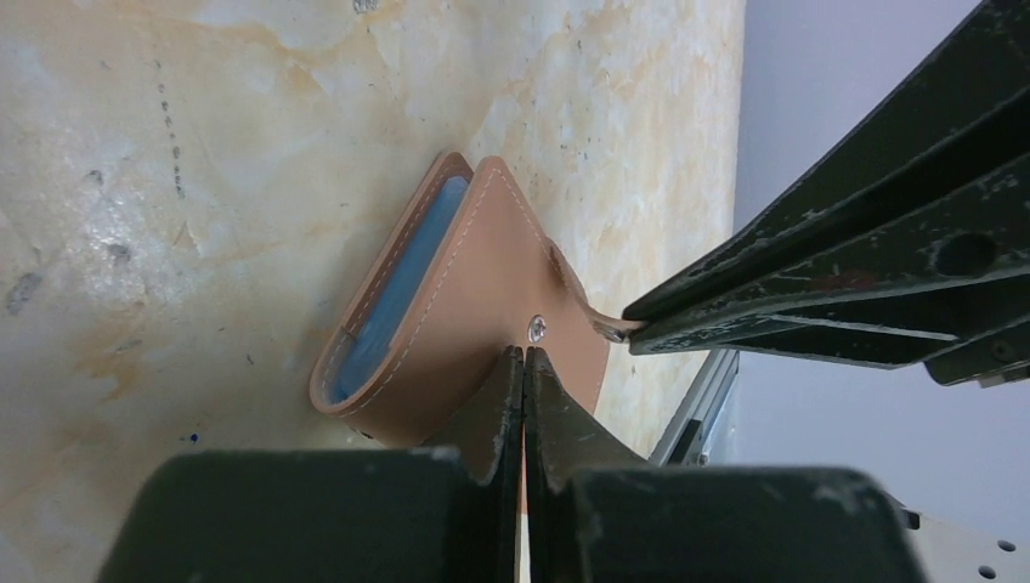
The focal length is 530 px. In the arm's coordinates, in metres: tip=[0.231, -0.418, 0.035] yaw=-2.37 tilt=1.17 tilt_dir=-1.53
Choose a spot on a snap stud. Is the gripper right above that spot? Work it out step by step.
Snap stud: at (536, 326)
Where the gripper would land: (459, 349)
Offset right in the image ≈ 0.010 m
Offset up in the image ≈ 0.007 m
Image right, in the arm's axes = (cos(yaw), sin(yaw)) = (cos(-2.37), sin(-2.37)) = (-0.717, -0.697)
Image up, in the arm's axes = (-sin(yaw), cos(yaw)) = (0.697, -0.717)
Move = offset right × image right + offset up × image up = 0.010 × (-0.717, -0.697) + 0.007 × (0.697, -0.717) = (-0.002, -0.012) m
Target = tip + move = (0.231, -0.418) + (-0.002, -0.012) = (0.229, -0.430) m
Distance to move = √((-0.002)² + (-0.012)²) = 0.012 m
Lined up (within 0.02 m)? 0.012 < 0.02, so yes
